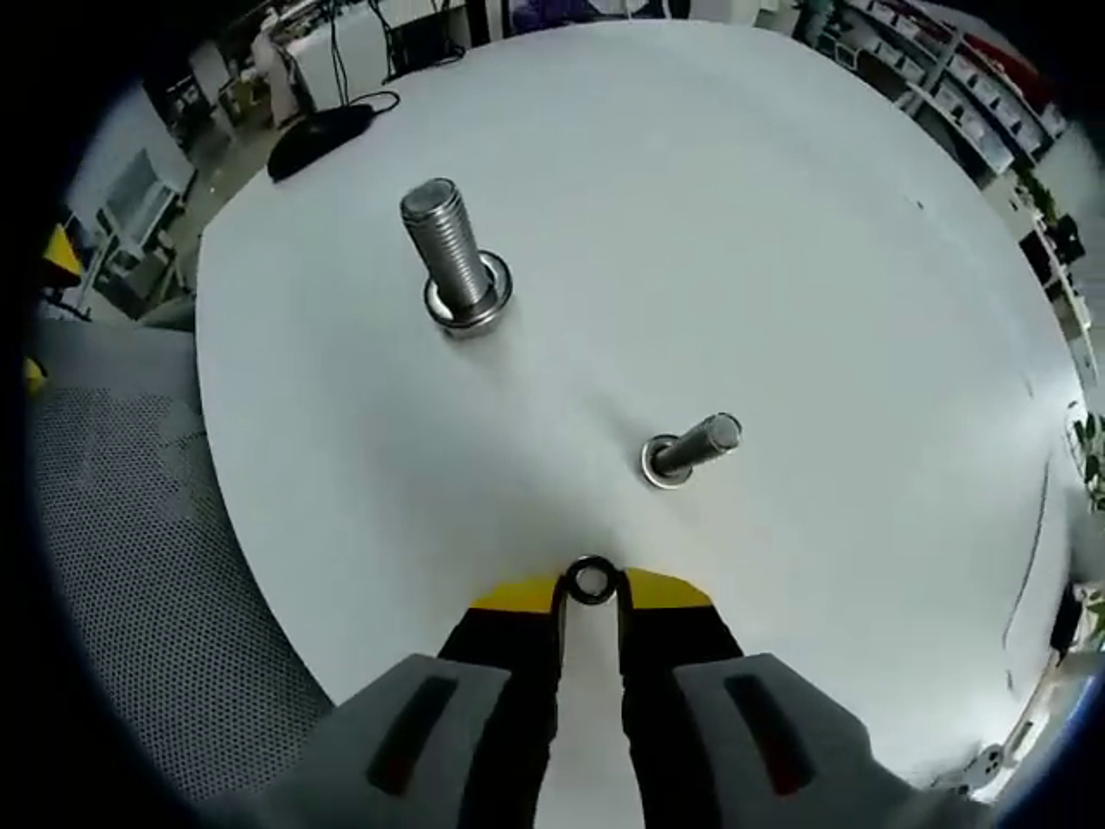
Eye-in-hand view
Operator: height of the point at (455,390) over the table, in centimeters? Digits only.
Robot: 0.0
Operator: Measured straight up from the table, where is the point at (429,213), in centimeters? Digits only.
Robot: 6.5
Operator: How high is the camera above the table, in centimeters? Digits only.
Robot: 13.4
